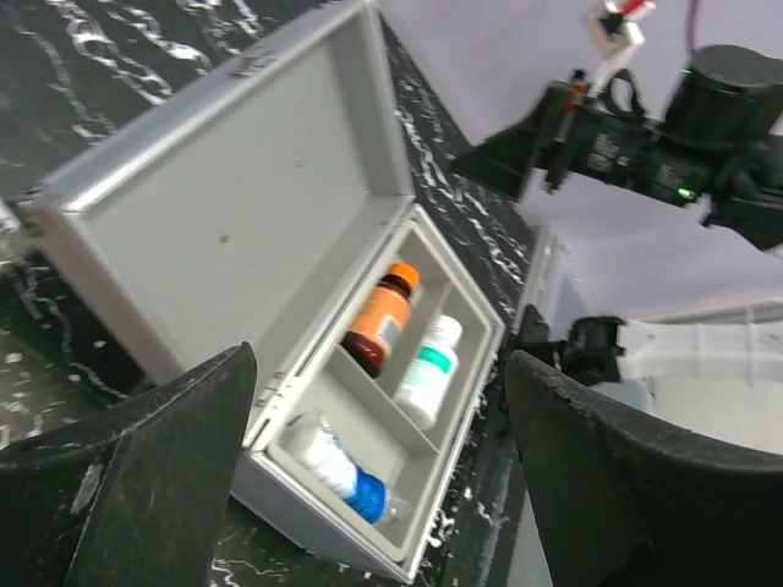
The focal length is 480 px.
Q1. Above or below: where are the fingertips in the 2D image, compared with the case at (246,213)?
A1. In the 2D image, the fingertips are below the case at (246,213).

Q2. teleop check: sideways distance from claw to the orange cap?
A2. For the orange cap: 2.0 centimetres right.

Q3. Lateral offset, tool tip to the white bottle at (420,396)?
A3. Something like 3.0 centimetres right.

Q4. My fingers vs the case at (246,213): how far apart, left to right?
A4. 8.2 centimetres left.

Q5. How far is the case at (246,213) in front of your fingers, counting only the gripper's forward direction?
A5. Still 14.4 centimetres.

